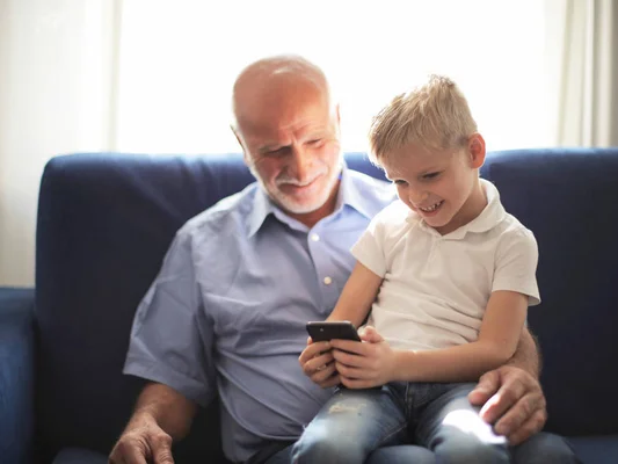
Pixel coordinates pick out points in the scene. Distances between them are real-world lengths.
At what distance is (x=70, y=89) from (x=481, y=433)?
1532 mm

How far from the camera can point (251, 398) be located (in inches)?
71.2

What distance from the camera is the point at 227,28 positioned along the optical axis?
238 cm

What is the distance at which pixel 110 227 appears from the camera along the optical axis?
2.00 metres

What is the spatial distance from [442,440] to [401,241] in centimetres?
46

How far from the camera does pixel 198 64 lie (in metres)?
2.37

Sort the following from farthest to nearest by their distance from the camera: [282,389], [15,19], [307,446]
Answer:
[15,19] → [282,389] → [307,446]

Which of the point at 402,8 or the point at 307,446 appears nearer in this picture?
the point at 307,446

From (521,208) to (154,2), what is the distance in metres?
1.19

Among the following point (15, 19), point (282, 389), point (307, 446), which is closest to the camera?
point (307, 446)

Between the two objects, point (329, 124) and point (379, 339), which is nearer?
point (379, 339)

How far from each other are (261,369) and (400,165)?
58 cm

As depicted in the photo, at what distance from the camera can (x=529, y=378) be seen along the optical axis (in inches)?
60.9

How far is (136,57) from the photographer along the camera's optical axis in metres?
2.36

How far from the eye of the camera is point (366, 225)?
6.35 ft

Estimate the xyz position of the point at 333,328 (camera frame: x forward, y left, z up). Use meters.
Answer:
(1.49, -0.04, -0.18)

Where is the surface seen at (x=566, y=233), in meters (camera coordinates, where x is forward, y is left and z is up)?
(1.99, -0.62, 0.00)

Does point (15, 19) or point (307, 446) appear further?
point (15, 19)

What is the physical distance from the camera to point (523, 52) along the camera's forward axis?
95.3 inches

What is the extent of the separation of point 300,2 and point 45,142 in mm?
833

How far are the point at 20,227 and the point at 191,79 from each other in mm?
646

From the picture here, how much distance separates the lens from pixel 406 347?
5.21 feet

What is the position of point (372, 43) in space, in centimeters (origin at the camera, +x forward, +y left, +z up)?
(240, -19, 55)
